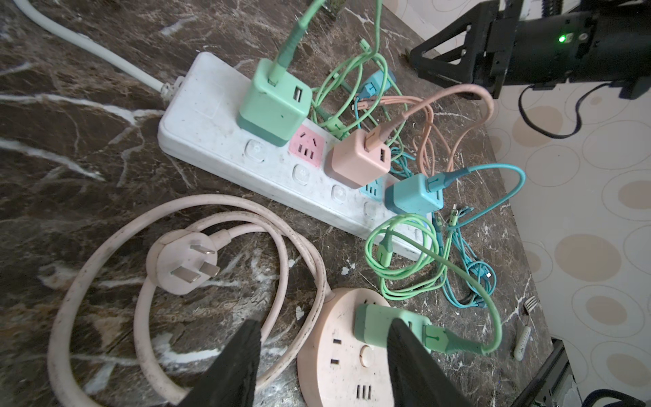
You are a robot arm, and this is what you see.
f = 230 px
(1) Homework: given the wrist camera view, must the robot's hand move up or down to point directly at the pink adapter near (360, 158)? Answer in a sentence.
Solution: As shown by the wrist cam, the gripper reaches the pink adapter near (360, 158) in aim by moving up.
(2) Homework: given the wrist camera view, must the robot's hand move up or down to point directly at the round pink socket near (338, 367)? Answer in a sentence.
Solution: As shown by the wrist cam, the gripper reaches the round pink socket near (338, 367) in aim by moving down.
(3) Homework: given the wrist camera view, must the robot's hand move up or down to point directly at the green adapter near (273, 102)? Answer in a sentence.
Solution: As shown by the wrist cam, the gripper reaches the green adapter near (273, 102) in aim by moving up.
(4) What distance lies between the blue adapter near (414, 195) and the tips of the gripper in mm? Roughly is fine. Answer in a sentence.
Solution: The distance separating the blue adapter near (414, 195) from the fingertips is 169 millimeters.
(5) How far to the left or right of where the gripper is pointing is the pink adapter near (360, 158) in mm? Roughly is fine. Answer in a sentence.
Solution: Laterally, the pink adapter near (360, 158) lies away from the gripper tips by 32 millimeters right.
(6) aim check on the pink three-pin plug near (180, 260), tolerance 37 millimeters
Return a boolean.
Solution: False
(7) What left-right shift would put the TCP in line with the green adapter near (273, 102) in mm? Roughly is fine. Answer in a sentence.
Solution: The arm's lateral step to align the jaws with the green adapter near (273, 102) is 29 millimeters left.
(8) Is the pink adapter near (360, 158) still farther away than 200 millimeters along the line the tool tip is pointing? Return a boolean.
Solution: False
